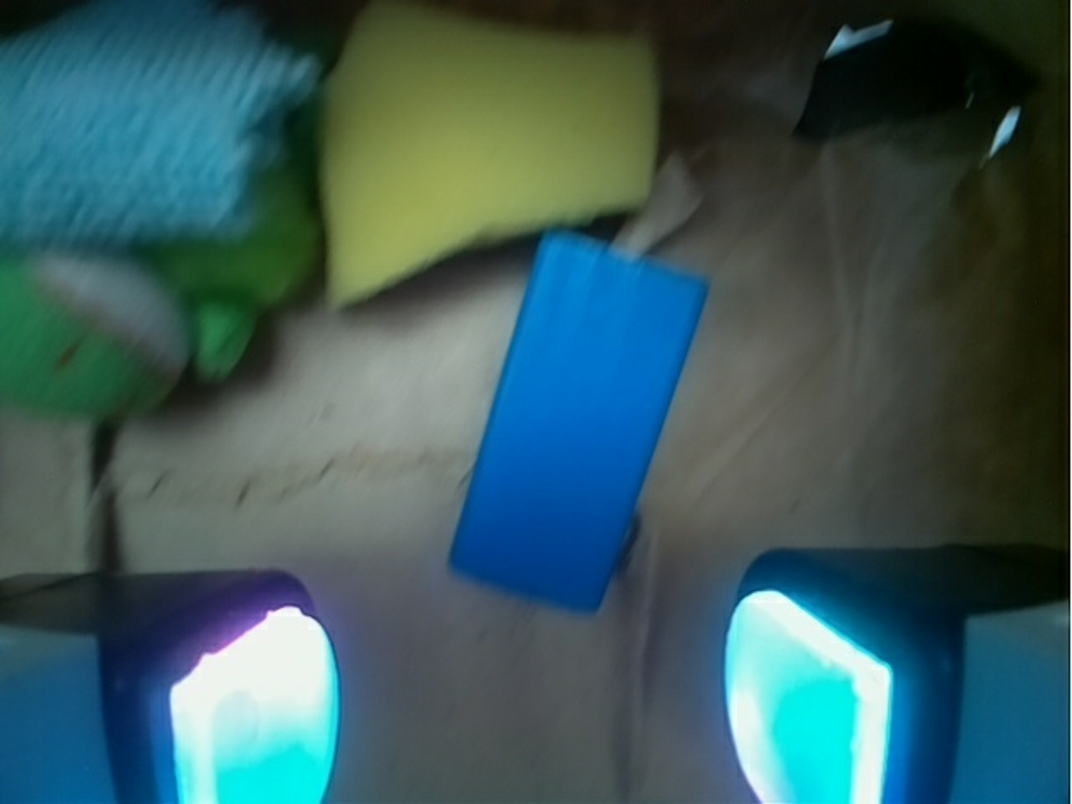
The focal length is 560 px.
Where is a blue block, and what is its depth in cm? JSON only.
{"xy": [580, 421], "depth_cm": 9.7}
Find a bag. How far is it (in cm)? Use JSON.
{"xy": [819, 386], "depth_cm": 11.7}
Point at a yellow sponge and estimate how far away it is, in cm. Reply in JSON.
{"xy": [484, 143], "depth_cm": 8.6}
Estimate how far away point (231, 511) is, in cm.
10.9
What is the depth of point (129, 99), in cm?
6.1
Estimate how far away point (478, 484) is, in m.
0.097
